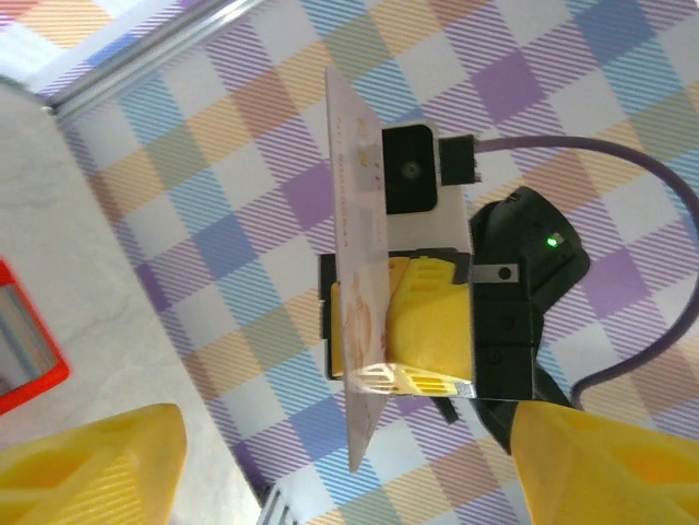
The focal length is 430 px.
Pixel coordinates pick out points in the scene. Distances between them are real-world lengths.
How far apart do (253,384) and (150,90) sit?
1.763ft

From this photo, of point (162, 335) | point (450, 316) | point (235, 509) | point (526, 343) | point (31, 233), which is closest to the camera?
point (450, 316)

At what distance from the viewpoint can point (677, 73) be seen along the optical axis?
659 mm

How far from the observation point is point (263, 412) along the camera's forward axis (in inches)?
29.09

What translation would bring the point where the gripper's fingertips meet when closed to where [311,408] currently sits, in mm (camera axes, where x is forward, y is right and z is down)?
(639, -55, 212)

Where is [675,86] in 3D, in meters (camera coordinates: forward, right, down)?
(0.660, 0.517, -0.275)

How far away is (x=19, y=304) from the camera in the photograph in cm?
38.8

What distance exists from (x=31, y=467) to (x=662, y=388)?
0.857m

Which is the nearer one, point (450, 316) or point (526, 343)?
point (450, 316)

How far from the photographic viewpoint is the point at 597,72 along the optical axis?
668 millimetres

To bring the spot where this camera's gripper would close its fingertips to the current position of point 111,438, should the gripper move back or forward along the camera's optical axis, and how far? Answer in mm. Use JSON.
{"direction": "back", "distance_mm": 19}

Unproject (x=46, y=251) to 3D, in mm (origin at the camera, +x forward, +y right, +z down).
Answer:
(511, -357, -16)

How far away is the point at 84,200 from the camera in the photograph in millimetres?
633

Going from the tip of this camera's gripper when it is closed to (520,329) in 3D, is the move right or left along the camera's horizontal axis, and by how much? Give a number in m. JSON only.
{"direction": "right", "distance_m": 0.079}

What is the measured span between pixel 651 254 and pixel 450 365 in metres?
0.704

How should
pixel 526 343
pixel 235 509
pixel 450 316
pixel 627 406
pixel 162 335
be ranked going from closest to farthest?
1. pixel 450 316
2. pixel 526 343
3. pixel 235 509
4. pixel 162 335
5. pixel 627 406

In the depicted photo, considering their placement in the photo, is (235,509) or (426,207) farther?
(235,509)

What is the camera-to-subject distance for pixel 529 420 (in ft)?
0.283

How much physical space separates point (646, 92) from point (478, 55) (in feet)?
0.872

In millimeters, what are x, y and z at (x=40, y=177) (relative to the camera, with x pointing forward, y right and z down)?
(566, -403, -115)

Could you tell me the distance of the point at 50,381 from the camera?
1.246 ft

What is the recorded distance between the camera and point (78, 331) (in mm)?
493

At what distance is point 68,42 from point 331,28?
39.8 centimetres

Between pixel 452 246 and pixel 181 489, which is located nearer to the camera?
pixel 452 246

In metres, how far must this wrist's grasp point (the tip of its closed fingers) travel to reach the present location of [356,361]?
0.014

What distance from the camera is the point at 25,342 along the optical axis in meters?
0.374

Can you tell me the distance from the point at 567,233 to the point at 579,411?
196 mm
